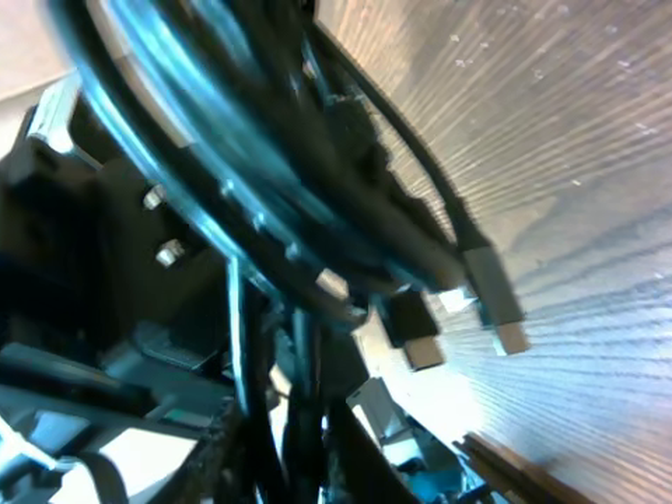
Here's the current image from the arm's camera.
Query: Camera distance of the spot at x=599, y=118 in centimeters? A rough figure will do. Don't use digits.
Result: Sixteen centimetres.
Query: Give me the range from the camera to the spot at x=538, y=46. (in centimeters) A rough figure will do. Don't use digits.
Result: Seventeen centimetres.
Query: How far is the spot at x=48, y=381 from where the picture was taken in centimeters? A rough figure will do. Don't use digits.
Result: Nine centimetres.
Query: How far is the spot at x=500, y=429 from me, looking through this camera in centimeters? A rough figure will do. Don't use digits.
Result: Thirty-eight centimetres.
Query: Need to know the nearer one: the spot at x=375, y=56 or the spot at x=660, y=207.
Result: The spot at x=660, y=207.
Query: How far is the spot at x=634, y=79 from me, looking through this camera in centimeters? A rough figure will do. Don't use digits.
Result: Fourteen centimetres.
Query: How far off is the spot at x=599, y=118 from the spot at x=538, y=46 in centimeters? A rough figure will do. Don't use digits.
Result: Three centimetres.
